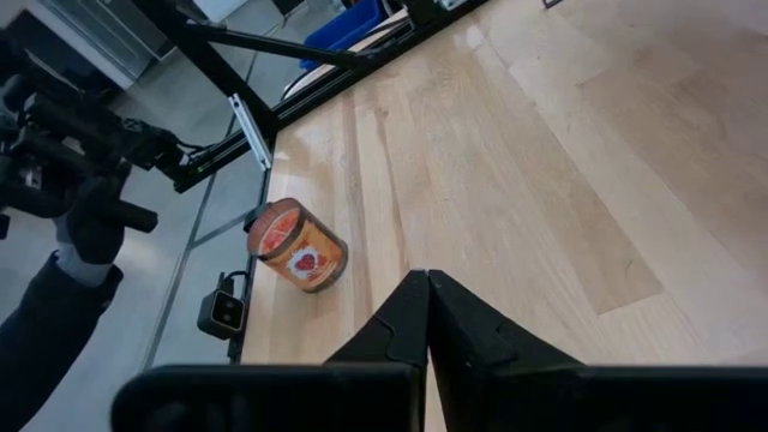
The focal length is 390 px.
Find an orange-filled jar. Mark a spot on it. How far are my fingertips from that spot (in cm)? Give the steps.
Where the fingertips would meet: at (423, 285), depth ~ 10.9 cm
Orange-filled jar: at (294, 244), depth ~ 40.5 cm
Ahead = object depth - fingertip depth = 40.5 - 10.9 = 29.6 cm
Right of the fingertips ~ -10.6 cm
Down from the fingertips ~ 0.8 cm
Total distance = sqrt(ahead**2 + right**2 + down**2) = sqrt(29.6**2 + (-10.6)**2 + 0.8**2) = 31.5 cm
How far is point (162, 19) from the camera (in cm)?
61.2
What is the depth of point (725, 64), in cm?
35.0
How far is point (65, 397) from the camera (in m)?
2.292
